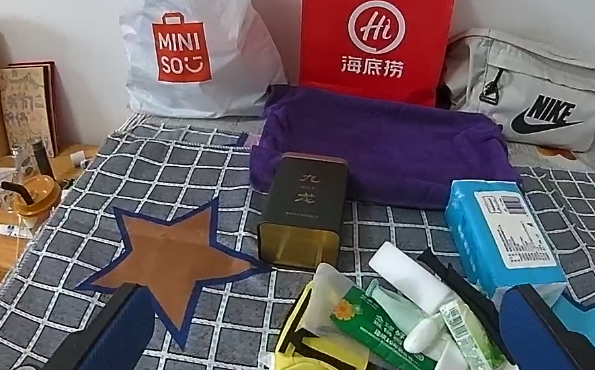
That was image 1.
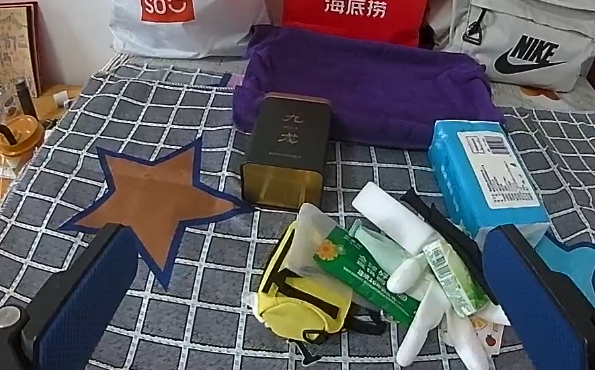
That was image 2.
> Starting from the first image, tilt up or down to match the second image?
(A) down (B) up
(A)
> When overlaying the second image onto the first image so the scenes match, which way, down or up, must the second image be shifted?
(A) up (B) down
(B)
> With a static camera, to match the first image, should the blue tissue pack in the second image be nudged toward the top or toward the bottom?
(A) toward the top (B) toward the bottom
(B)
